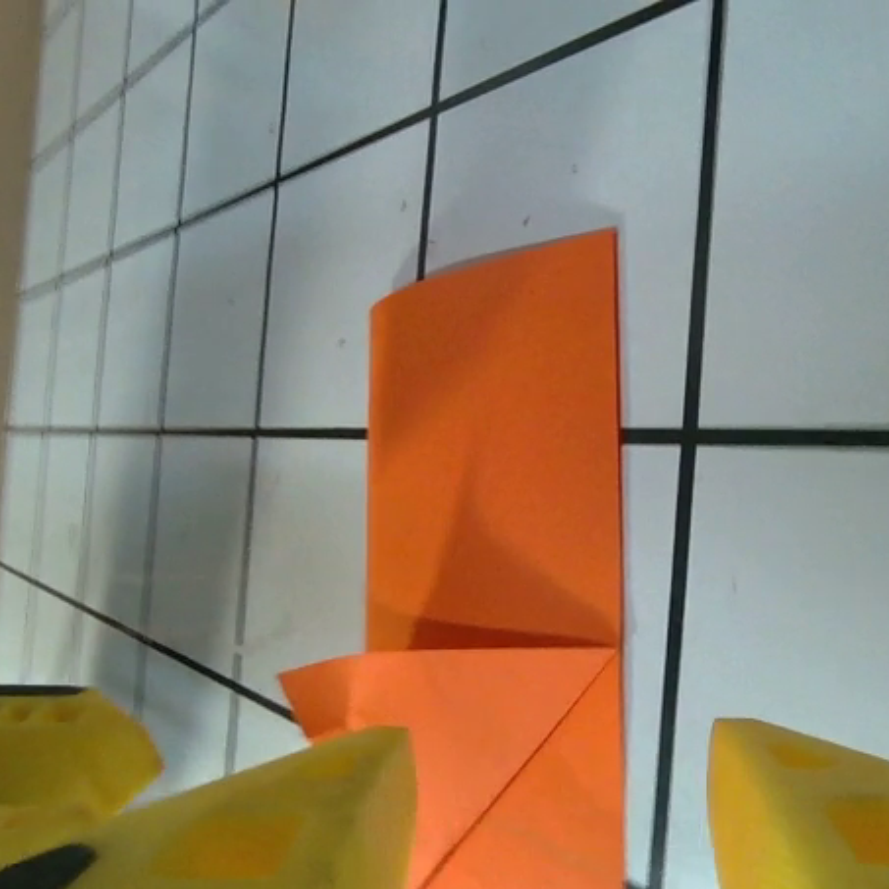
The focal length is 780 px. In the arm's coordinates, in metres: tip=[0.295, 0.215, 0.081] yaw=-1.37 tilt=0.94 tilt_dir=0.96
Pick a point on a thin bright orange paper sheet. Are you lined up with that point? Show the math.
Thin bright orange paper sheet: pixel (495, 607)
Going straight down, the gripper lands at: (818, 704)
Offset right in the picture: about -0.086 m
Offset up in the picture: about 0.019 m
Picture right, in the arm's axes = (cos(yaw), sin(yaw)) = (cos(-1.37), sin(-1.37)) = (0.199, -0.980)
Picture up, in the arm's axes = (-sin(yaw), cos(yaw)) = (0.980, 0.199)
Move = offset right * picture right + offset up * picture up = -0.086 * (0.199, -0.980) + 0.019 * (0.980, 0.199) = (0.002, 0.088) m
Goal = tip + move = (0.295, 0.215) + (0.002, 0.088) = (0.297, 0.303) m
Length of the move = sqrt(0.002^2 + 0.088^2) = 0.088 m
Lined up (within 0.02 m)? 0.088 >= 0.02, so no
